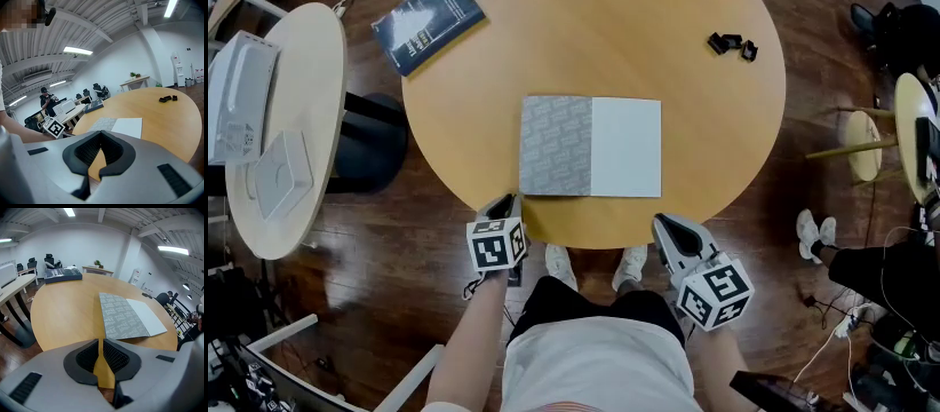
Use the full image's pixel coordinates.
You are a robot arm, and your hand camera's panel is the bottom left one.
The spot at (x=119, y=269) sits 2.49 metres from the camera.
A string stretched from the book located at (x=127, y=316) to the spot at (x=142, y=297) would measure 0.37 metres.
In this photo, of the spot at (x=128, y=269) and the spot at (x=142, y=297), the one closer to the camera is the spot at (x=142, y=297).
Between the spot at (x=82, y=315) and the spot at (x=98, y=263), the more distant from the lens is the spot at (x=98, y=263).
